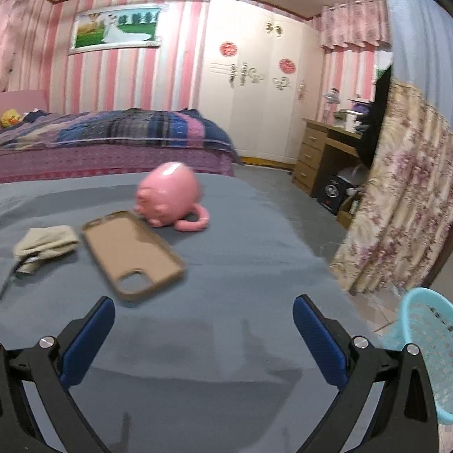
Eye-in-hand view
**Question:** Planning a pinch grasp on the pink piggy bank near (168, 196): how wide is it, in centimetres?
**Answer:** 9 cm

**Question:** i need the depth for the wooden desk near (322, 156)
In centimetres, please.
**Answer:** 171 cm

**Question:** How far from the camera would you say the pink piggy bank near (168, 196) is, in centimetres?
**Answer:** 26 cm

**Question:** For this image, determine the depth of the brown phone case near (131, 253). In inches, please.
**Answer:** 9 in

